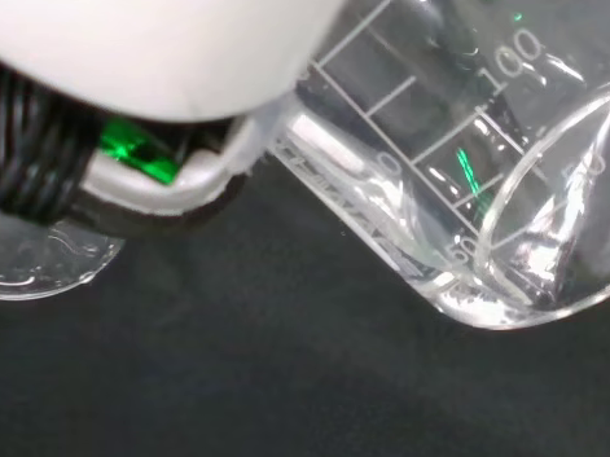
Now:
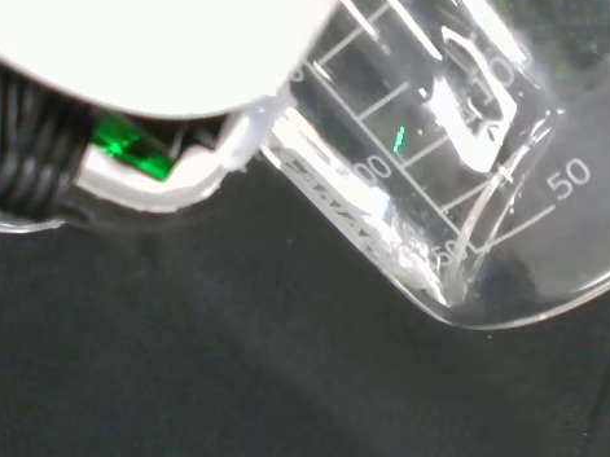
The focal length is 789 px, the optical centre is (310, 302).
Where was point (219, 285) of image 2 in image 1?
[273, 299]
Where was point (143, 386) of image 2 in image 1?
[210, 421]
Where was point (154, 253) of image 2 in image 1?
[195, 282]
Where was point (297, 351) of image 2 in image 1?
[379, 349]
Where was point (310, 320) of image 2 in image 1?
[386, 313]
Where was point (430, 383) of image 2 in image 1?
[554, 351]
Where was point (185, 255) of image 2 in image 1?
[229, 277]
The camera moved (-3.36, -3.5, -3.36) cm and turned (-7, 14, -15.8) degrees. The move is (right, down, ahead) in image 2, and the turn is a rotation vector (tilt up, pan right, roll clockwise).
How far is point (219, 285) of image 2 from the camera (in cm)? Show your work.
Same point in image 1: (273, 299)
Lens distortion: small
Without the rotation = (273, 299) rotated by (7, -14, 15.8) degrees = (91, 163)
Shift in x = 91 - 219 = -128 px
Pixels from centre = 91 - 310 = -219 px
Depth = (focal length * move right - pixels from centre * move ahead) / shift = (789 * (-3.36) - (-219) * (-3.36)) / (-128) = (-2651.04 - 735.84) / (-128) = -3386.88 / (-128) = 26.5 cm
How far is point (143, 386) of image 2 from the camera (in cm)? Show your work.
Same point in image 1: (210, 421)
Lens distortion: small
Without the rotation = (210, 421) rotated by (7, -14, 15.8) degrees = (-10, 268)
Shift in x = -10 - 143 = -153 px
Pixels from centre = -10 - 310 = -320 px
Depth = (focal length * move right - pixels from centre * move ahead) / shift = (789 * (-3.36) - (-320) * (-3.36)) / (-153) = (-2651.04 - 1075.2) / (-153) = -3726.24 / (-153) = 24.4 cm
